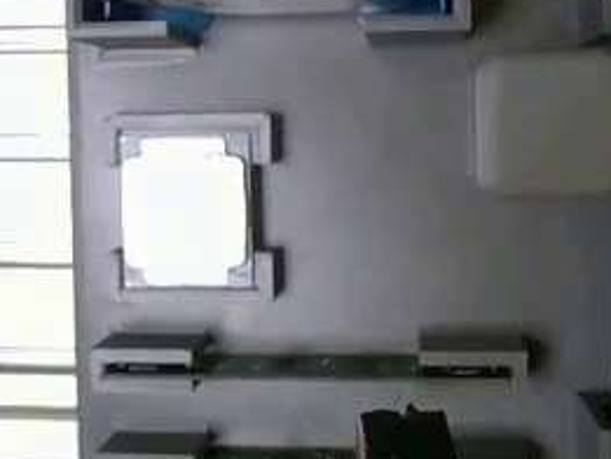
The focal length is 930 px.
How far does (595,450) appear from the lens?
0.289 metres

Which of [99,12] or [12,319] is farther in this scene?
[12,319]

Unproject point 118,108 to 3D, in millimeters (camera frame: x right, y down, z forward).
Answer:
(-66, -43, 325)

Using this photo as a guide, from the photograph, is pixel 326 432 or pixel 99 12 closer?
pixel 99 12

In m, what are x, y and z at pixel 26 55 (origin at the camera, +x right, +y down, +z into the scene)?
(-0.102, -0.064, 0.337)

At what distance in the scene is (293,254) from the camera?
1.056 feet

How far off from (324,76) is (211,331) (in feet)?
0.320

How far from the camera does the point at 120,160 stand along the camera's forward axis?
31.8cm

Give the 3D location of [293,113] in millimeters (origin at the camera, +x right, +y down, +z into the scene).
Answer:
(-4, -40, 317)

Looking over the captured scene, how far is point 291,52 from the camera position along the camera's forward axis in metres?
0.315

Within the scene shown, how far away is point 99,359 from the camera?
311 mm

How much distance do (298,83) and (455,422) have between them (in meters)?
0.129

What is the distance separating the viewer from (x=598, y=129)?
0.173 meters

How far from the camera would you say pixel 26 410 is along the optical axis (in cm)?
35.2

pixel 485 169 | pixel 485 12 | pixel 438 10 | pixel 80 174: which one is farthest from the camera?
pixel 80 174

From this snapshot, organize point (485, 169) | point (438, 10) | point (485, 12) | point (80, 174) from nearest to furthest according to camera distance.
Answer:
point (485, 169) < point (438, 10) < point (485, 12) < point (80, 174)

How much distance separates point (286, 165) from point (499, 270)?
3.20 inches

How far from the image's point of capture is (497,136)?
17.7 cm

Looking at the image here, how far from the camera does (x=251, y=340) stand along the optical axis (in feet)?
1.073

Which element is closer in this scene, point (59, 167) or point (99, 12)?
point (99, 12)

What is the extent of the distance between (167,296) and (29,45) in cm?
10.7

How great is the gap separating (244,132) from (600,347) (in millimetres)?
141

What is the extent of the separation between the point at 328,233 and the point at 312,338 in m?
0.037
